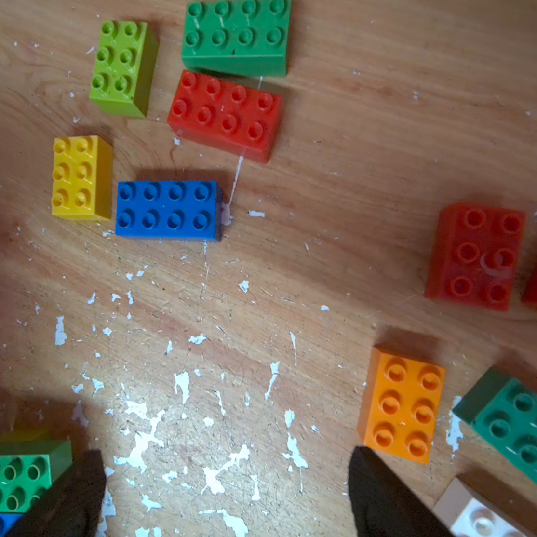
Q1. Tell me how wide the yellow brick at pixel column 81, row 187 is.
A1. 0.039 m

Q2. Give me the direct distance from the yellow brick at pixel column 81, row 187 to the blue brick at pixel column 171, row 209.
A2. 0.066 m

